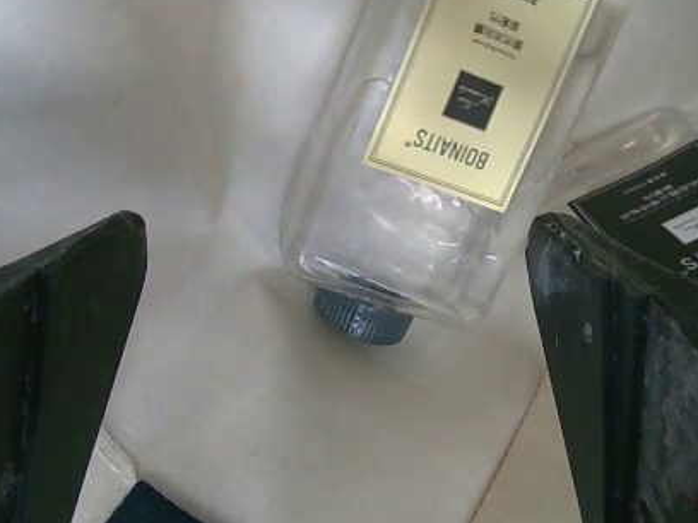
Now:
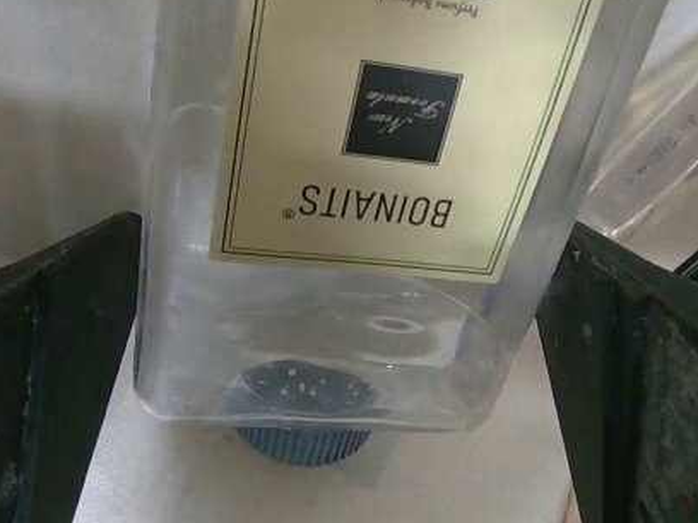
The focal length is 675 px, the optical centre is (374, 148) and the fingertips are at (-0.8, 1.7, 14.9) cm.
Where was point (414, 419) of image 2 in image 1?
[440, 307]
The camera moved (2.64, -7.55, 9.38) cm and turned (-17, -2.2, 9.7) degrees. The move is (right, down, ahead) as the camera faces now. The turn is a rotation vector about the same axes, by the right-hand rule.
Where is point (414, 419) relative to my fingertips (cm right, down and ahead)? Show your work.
In image 1: (440, 307)
Lens distortion: small
With the camera's turn undone = (440, 307) rotated by (17, 2.2, -9.7) degrees = (473, 90)
Shift in y = 90 − 419 = -329 px
Pixels from centre = 90 − 148 = -58 px
Depth = (focal length × move down − pixels from centre × move ahead) ÷ shift = (675 × (-7.55) − (-58) × 9.38) ÷ (-329) = (-5096.25 − (-544.04)) ÷ (-329) = -4552.21 ÷ (-329) = 13.8 cm
Right of the camera = (x − centre x) × depth ÷ focal length = (414 − 374) × 13.8 ÷ 675 = 0.8 cm
Down from the camera = (y − centre y) × depth ÷ focal length = (419 − 148) × 13.8 ÷ 675 = 5.5 cm
Offset = (right, down, depth) − fingertips = (0.8, 5.5, 13.8) − (-0.8, 1.7, 14.9) = (1.6, 3.8, -1.1) cm
Between the fingers? maybe
